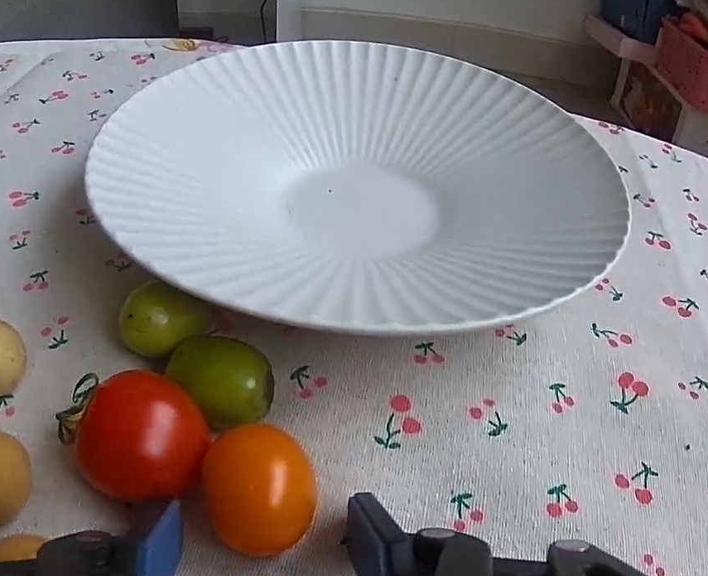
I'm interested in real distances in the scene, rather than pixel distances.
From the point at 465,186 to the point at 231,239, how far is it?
0.359 feet

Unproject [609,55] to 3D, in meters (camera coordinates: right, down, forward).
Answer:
(0.584, -0.530, 1.239)

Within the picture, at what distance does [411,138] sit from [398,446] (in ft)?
0.53

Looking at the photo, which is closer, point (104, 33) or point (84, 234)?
point (84, 234)

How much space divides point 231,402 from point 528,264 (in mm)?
110

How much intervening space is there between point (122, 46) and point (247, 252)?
10.54 inches

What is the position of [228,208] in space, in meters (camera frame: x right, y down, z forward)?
(-0.049, -0.032, 0.238)

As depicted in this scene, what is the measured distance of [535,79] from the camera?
50.26 inches

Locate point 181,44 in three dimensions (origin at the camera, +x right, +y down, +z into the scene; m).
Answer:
(-0.114, -0.173, 0.395)

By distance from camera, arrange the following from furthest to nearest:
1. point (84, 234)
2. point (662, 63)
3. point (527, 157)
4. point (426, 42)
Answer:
point (426, 42) → point (662, 63) → point (527, 157) → point (84, 234)

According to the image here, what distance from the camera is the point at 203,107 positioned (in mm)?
269

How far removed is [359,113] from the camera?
0.969 feet

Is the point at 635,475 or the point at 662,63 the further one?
the point at 662,63

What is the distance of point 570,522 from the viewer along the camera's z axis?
0.16 metres

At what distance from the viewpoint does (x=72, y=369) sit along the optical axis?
187 millimetres

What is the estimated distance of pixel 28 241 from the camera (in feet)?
0.77

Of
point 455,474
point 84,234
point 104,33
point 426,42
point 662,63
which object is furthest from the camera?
point 426,42

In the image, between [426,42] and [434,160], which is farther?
[426,42]

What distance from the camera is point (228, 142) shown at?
0.27m

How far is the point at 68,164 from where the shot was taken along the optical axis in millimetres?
281

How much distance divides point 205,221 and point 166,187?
2.3cm

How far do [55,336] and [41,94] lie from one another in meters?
0.21

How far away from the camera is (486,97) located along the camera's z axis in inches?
11.48
